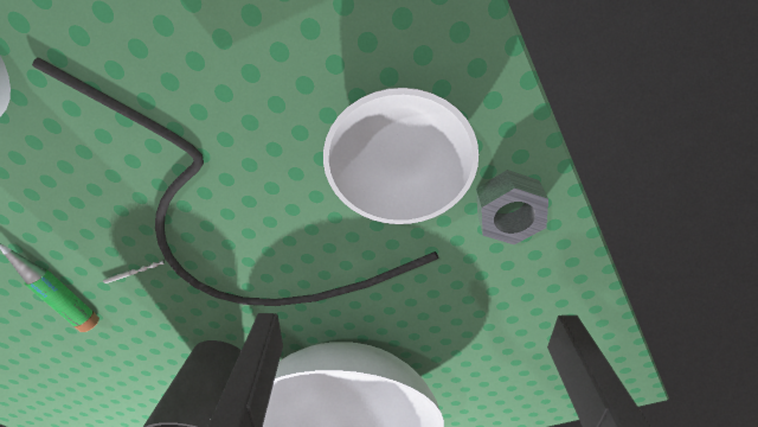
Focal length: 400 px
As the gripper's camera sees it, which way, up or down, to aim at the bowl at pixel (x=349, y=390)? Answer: down
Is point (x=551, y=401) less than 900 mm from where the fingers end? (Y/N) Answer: Y
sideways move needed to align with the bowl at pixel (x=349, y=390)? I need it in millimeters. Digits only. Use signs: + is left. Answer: 39
